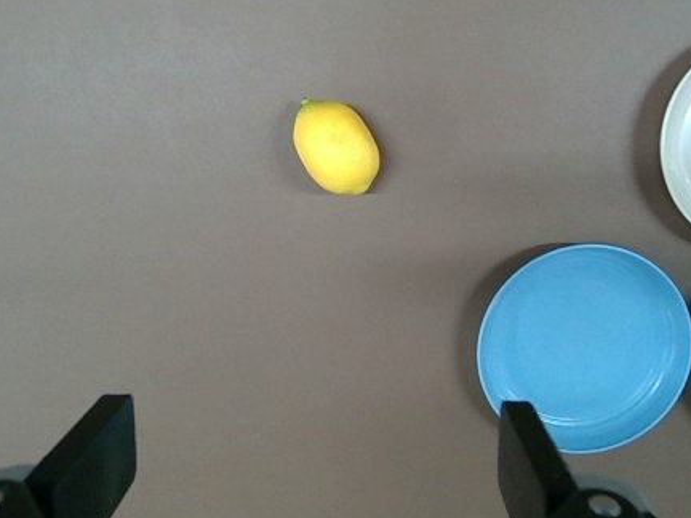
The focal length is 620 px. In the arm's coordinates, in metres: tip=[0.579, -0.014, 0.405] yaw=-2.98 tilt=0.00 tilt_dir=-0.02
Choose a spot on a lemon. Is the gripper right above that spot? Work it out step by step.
Lemon: at (336, 146)
Going straight down, the gripper lands at: (346, 226)
Error right in the picture ≈ -0.006 m
Error up in the picture ≈ 0.073 m
Picture right, in the arm's axes = (cos(yaw), sin(yaw)) = (cos(-2.98), sin(-2.98)) = (-0.987, -0.161)
Picture up, in the arm's axes = (-sin(yaw), cos(yaw)) = (0.161, -0.987)
Move = error right · picture right + error up · picture up = -0.006 · (-0.987, -0.161) + 0.073 · (0.161, -0.987) = (0.018, -0.071) m
Goal = tip + move = (0.579, -0.014) + (0.018, -0.071) = (0.597, -0.085) m
Distance to move = √(0.018² + (-0.071)²) = 0.073 m
Lined up (within 0.02 m)? 0.073 ≥ 0.02, so no
